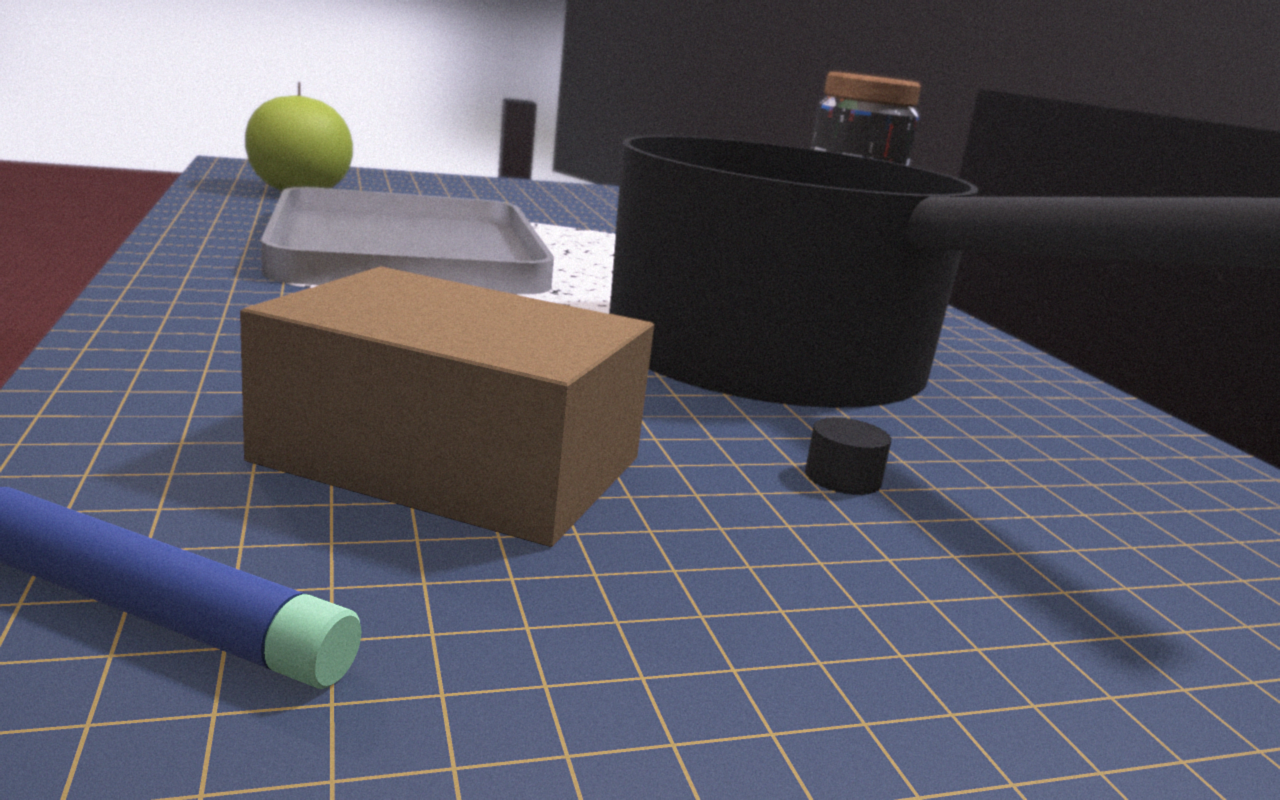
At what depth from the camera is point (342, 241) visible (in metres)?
0.610

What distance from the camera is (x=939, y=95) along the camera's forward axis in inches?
156.12

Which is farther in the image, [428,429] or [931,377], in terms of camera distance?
[931,377]

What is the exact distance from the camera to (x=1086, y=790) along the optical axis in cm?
21.7

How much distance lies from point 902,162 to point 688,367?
0.277 meters

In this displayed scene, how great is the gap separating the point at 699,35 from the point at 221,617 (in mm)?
5056

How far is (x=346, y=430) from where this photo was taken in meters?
0.301

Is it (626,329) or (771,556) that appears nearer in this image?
(771,556)

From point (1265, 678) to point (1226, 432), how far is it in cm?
58.8

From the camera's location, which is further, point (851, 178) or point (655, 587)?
point (851, 178)

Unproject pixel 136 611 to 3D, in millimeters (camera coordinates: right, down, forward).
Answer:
(-117, 49, 227)

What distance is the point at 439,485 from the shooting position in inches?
11.64

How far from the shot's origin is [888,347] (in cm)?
43.2

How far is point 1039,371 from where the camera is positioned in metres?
0.528

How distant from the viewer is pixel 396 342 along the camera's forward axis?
28.7 cm

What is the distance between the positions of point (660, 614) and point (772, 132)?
15.139 ft

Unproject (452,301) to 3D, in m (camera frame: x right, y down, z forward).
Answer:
(-0.064, -0.034, 0.335)
